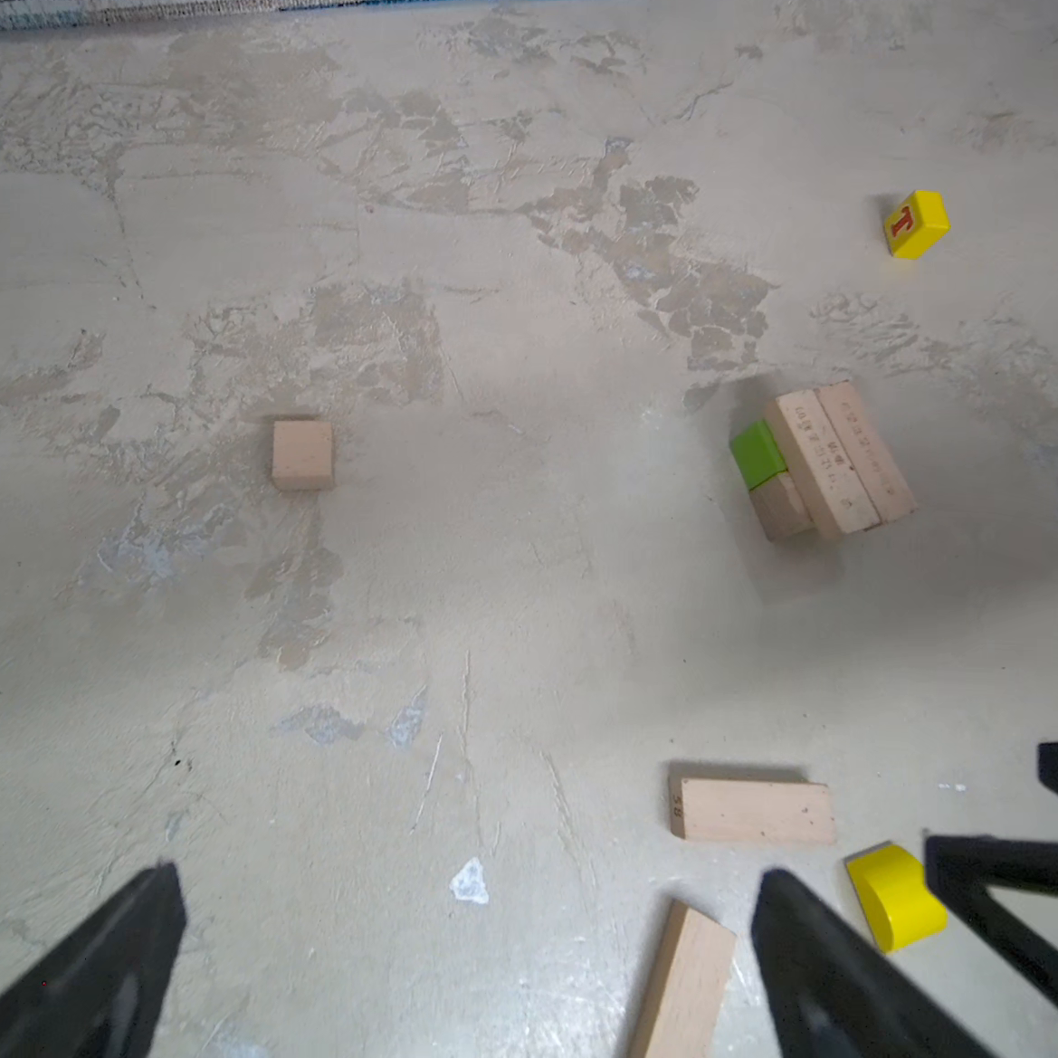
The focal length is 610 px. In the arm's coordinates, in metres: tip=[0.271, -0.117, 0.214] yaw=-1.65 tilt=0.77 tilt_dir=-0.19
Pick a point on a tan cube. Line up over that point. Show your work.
Tan cube: pixel (305, 453)
Going straight down, the gripper lands at: (418, 748)
Gap right in the picture ≈ -0.060 m
Gap up in the picture ≈ 0.134 m
Picture right, in the arm's axes = (cos(yaw), sin(yaw)) = (cos(-1.65), sin(-1.65)) = (-0.079, -0.997)
Picture up, in the arm's axes = (-sin(yaw), cos(yaw)) = (0.997, -0.079)
Move = gap right × picture right + gap up × picture up = -0.060 × (-0.079, -0.997) + 0.134 × (0.997, -0.079) = (0.138, 0.049) m
Goal = tip + move = (0.271, -0.117) + (0.138, 0.049) = (0.409, -0.068) m
Distance to move = √(0.138² + 0.049²) = 0.146 m
Lined up before moving (within 0.02 m)? 0.146 ≥ 0.02, so no
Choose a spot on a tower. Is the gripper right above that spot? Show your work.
Tower: pixel (821, 471)
Going straight down, the gripper lands at: (418, 748)
Gap right in the picture ≈ 0.206 m
Gap up in the picture ≈ 0.124 m
Picture right, in the arm's axes = (cos(yaw), sin(yaw)) = (cos(-1.65), sin(-1.65)) = (-0.079, -0.997)
Picture up, in the arm's axes = (-sin(yaw), cos(yaw)) = (0.997, -0.079)
Move = gap right × picture right + gap up × picture up = 0.206 × (-0.079, -0.997) + 0.124 × (0.997, -0.079) = (0.107, -0.215) m
Goal = tip + move = (0.271, -0.117) + (0.107, -0.215) = (0.378, -0.332) m
Distance to move = √(0.107² + (-0.215)²) = 0.240 m
Lined up (within 0.02 m)? 0.240 ≥ 0.02, so no
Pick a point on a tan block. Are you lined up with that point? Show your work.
Tan block: pixel (780, 508)
Going straight down, the gripper lands at: (418, 748)
Gap right in the picture ≈ 0.197 m
Gap up in the picture ≈ 0.113 m
Picture right, in the arm's axes = (cos(yaw), sin(yaw)) = (cos(-1.65), sin(-1.65)) = (-0.079, -0.997)
Picture up, in the arm's axes = (-sin(yaw), cos(yaw)) = (0.997, -0.079)
Move = gap right × picture right + gap up × picture up = 0.197 × (-0.079, -0.997) + 0.113 × (0.997, -0.079) = (0.097, -0.205) m
Goal = tip + move = (0.271, -0.117) + (0.097, -0.205) = (0.368, -0.322) m
Distance to move = √(0.097² + (-0.205)²) = 0.227 m
Lined up (within 0.02 m)? 0.227 ≥ 0.02, so no
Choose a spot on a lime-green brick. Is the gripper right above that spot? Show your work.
Lime-green brick: pixel (757, 453)
Going straight down, the gripper lands at: (418, 748)
Gap right in the picture ≈ 0.188 m
Gap up in the picture ≈ 0.142 m
Picture right, in the arm's axes = (cos(yaw), sin(yaw)) = (cos(-1.65), sin(-1.65)) = (-0.079, -0.997)
Picture up, in the arm's axes = (-sin(yaw), cos(yaw)) = (0.997, -0.079)
Move = gap right × picture right + gap up × picture up = 0.188 × (-0.079, -0.997) + 0.142 × (0.997, -0.079) = (0.127, -0.199) m
Goal = tip + move = (0.271, -0.117) + (0.127, -0.199) = (0.398, -0.316) m
Distance to move = √(0.127² + (-0.199)²) = 0.236 m
Lined up (within 0.02 m)? 0.236 ≥ 0.02, so no
